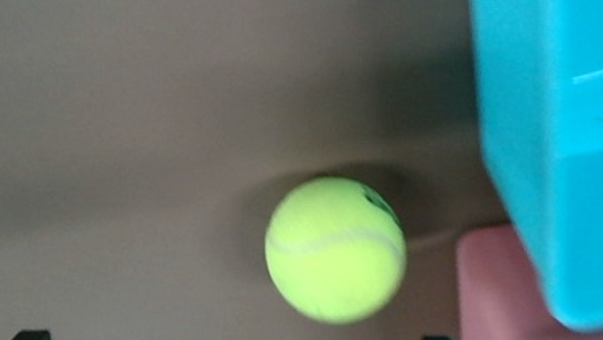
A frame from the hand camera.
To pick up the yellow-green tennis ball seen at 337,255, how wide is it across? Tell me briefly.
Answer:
Something like 66 millimetres.
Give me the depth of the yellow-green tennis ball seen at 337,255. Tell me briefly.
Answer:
Roughly 286 millimetres.
